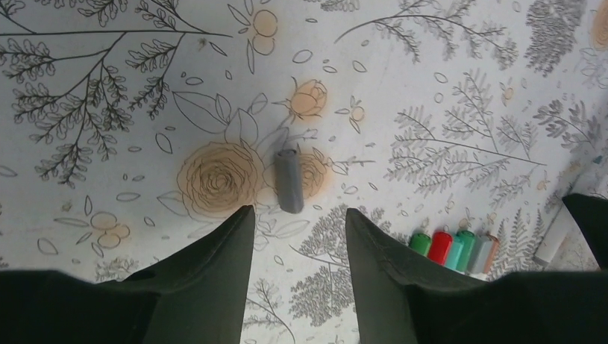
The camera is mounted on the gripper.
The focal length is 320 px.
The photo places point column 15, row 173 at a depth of twelve centimetres.
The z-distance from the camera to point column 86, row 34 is eleven centimetres.
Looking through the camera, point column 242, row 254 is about twelve centimetres away.
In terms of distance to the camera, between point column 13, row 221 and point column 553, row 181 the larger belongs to point column 553, row 181.
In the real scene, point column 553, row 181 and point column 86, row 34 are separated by thirty-four centimetres, point to point.
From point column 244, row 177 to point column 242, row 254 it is five centimetres.
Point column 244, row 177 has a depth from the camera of fifteen centimetres.
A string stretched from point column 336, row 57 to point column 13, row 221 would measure fifteen centimetres.
